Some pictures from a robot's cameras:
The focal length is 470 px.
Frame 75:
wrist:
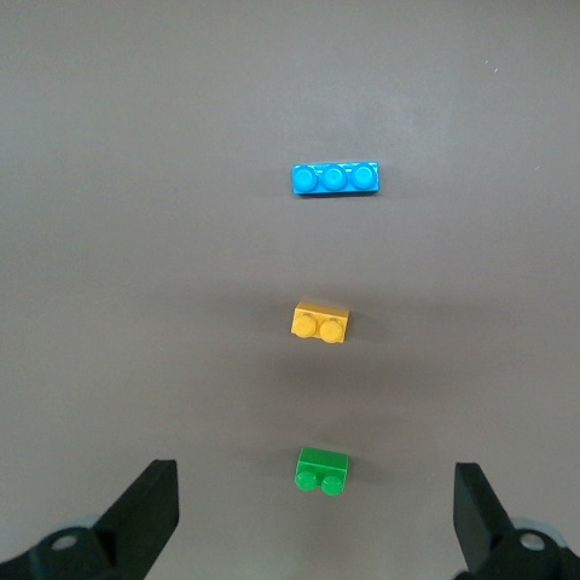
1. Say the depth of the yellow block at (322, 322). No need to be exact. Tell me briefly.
It's about 55 cm away.
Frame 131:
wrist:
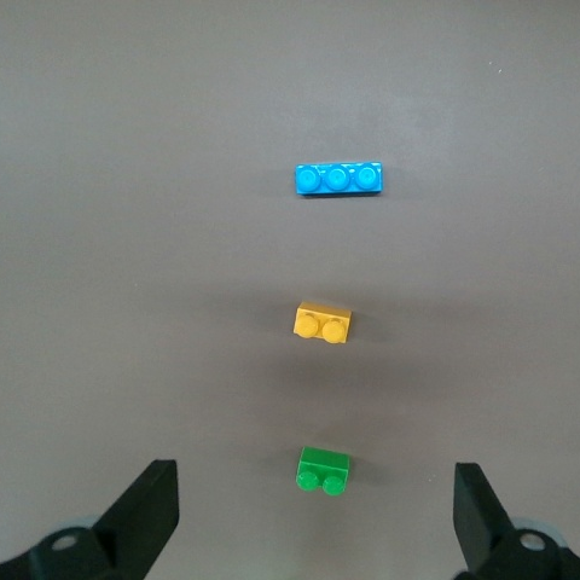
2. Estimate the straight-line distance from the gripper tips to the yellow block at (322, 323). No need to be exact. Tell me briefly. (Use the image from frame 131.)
38 cm, roughly.
